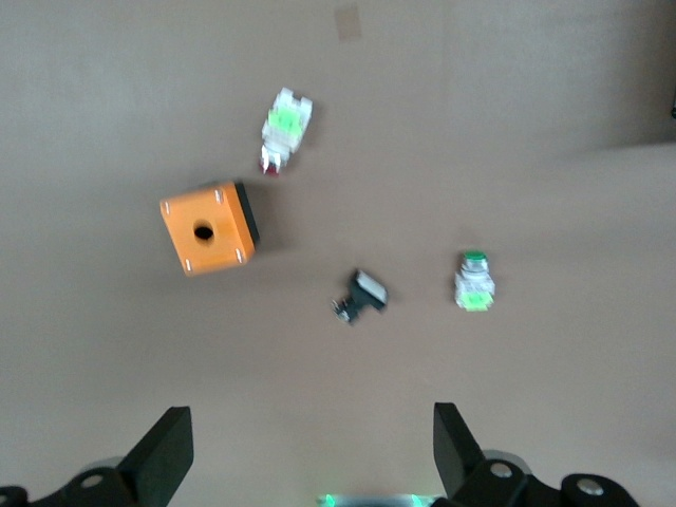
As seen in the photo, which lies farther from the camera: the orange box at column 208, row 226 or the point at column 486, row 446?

The point at column 486, row 446

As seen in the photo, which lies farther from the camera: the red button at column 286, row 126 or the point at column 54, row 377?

The point at column 54, row 377

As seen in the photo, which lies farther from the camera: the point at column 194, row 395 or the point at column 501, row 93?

The point at column 194, row 395

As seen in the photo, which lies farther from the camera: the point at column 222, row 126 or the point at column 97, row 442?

The point at column 97, row 442

